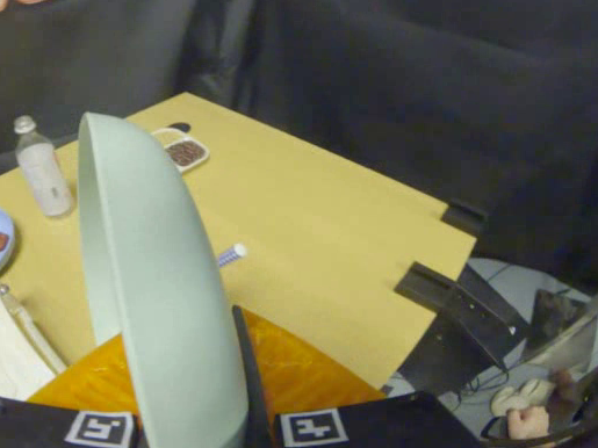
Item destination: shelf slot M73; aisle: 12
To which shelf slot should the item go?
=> The item should go to shelf slot M73.
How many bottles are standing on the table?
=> There is one bottle standing on the table.
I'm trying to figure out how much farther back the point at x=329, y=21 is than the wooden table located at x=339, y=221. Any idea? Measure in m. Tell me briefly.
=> Roughly 0.381 m.
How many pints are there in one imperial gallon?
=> There are eight imperial pints in one imperial gallon.
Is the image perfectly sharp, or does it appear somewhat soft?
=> The image appears somewhat soft, with little fine detail visible.
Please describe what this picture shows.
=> The picture shows a pale green, curved object held up close to the camera by a gripper with orange fingers and black-and-white square markers, above a yellowish table with a bottle and a few other items, in front of dark sheeting.
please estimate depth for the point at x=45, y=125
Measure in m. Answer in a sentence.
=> Its depth is about 0.755 m.
